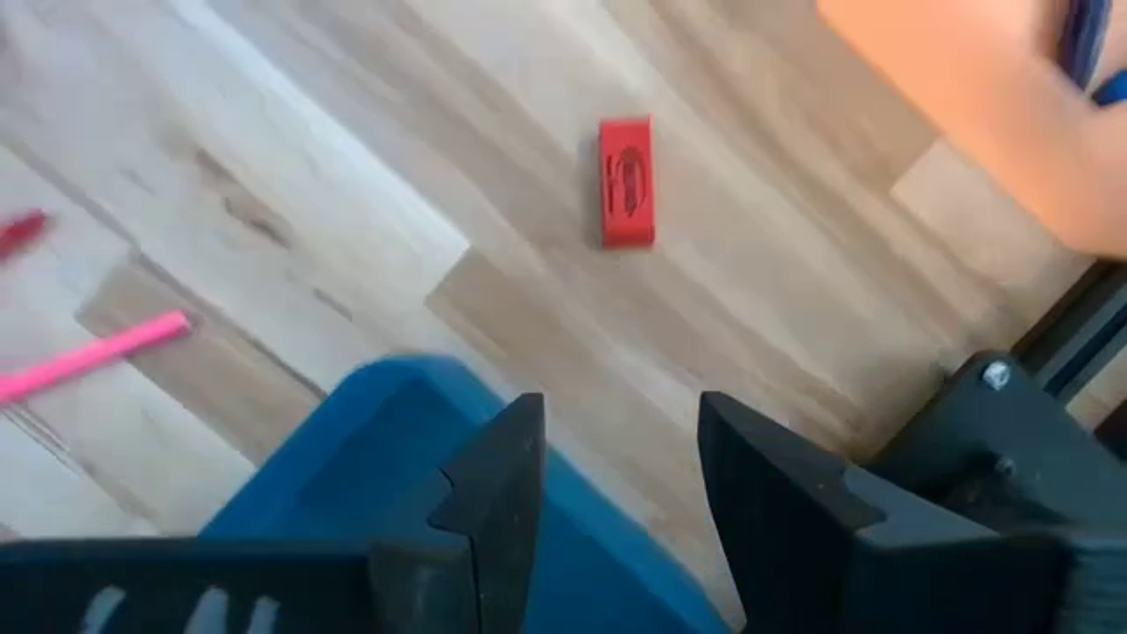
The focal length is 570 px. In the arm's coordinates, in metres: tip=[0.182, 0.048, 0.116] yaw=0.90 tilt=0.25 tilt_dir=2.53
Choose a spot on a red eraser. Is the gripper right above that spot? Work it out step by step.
Red eraser: at (626, 180)
Where the gripper would land: (604, 328)
Error right in the image ≈ 0.008 m
Error up in the image ≈ 0.060 m
Image right, in the arm's axes = (cos(yaw), sin(yaw)) = (cos(0.90), sin(0.90)) = (0.622, 0.783)
Image up, in the arm's axes = (-sin(yaw), cos(yaw)) = (-0.783, 0.622)
Move = error right × image right + error up × image up = 0.008 × (0.622, 0.783) + 0.060 × (-0.783, 0.622) = (-0.042, 0.044) m
Target = tip + move = (0.182, 0.048) + (-0.042, 0.044) = (0.140, 0.092) m
Length of the move = √((-0.042)² + 0.044²) = 0.061 m
Lined up (within 0.02 m)? 0.061 ≥ 0.02, so no
